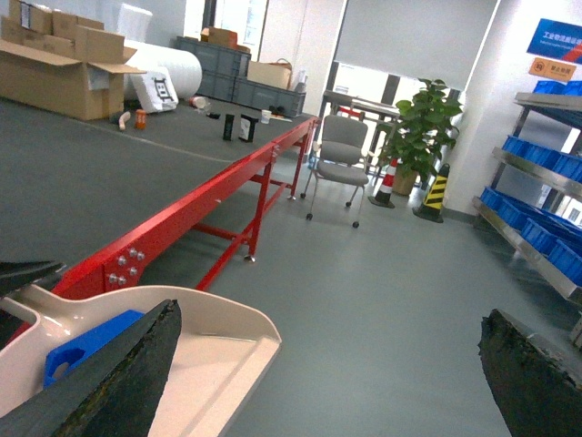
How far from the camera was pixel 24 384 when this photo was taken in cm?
27.3

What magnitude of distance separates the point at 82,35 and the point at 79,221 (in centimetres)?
102.8

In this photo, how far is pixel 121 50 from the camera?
1.619 m

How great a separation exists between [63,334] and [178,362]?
10.3cm

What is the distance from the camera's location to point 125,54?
1683mm

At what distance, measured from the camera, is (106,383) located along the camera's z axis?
0.224 feet

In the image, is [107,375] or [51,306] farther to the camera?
[51,306]

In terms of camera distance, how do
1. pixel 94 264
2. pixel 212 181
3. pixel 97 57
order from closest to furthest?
pixel 94 264, pixel 212 181, pixel 97 57

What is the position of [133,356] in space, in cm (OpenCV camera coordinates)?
(-3.4, 2.7, 7.6)

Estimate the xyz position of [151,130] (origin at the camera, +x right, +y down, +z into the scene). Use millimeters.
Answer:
(-665, -433, 1652)

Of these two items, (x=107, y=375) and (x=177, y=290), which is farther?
(x=177, y=290)

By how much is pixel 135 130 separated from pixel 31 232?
950 millimetres

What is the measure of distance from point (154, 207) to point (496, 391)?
982 millimetres

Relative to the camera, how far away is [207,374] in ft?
1.084

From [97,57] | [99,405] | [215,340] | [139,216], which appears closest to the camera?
[99,405]

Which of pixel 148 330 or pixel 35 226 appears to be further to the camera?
pixel 35 226

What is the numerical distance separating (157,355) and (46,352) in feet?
0.924

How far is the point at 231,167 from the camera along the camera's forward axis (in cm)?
141.3

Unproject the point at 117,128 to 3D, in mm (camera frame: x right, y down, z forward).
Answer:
(-767, -414, 1547)

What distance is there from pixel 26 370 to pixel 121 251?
0.514 m

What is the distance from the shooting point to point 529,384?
80 millimetres

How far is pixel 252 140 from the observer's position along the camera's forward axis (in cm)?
186.0

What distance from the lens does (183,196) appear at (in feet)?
3.495
